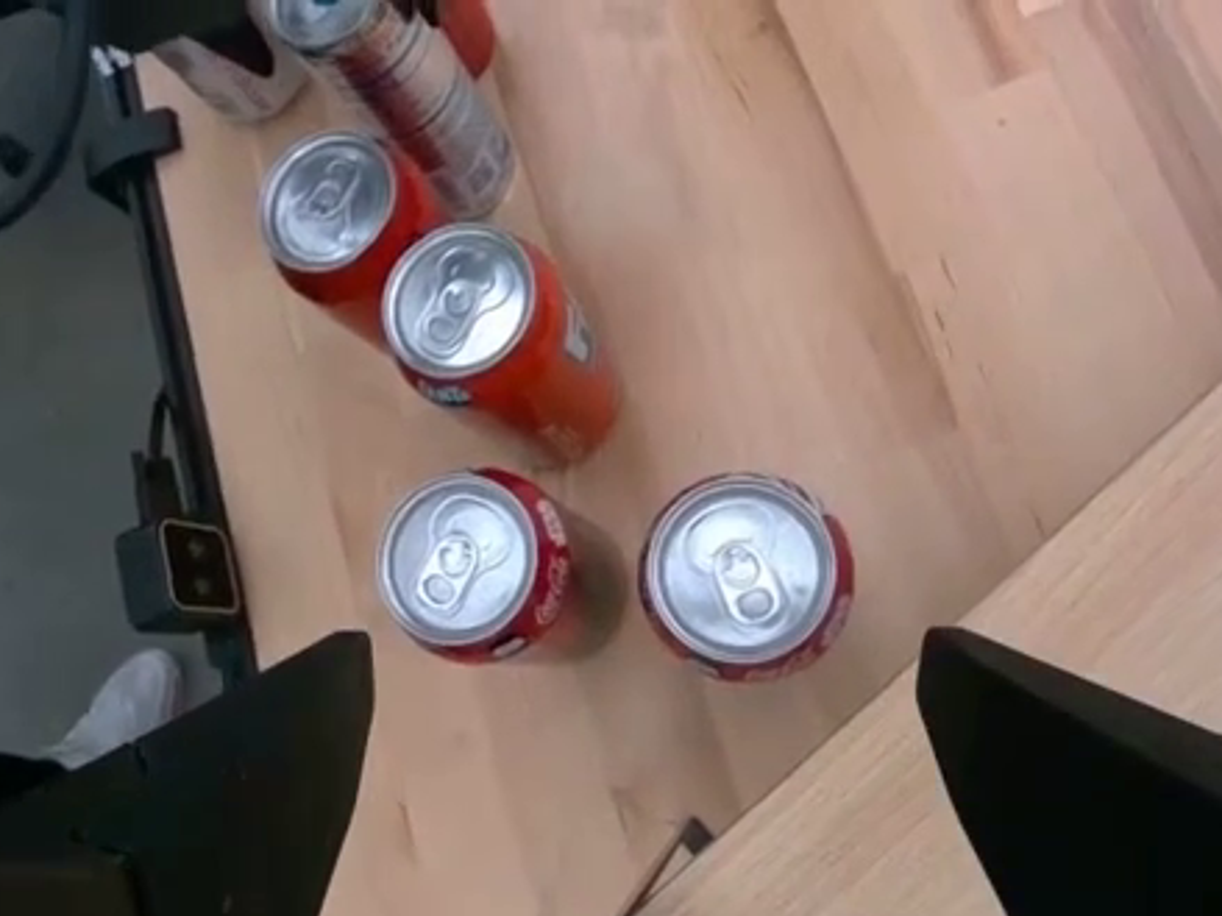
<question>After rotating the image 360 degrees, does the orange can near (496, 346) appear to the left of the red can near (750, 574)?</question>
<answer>yes</answer>
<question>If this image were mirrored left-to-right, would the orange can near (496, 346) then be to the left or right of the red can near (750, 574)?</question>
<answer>right</answer>
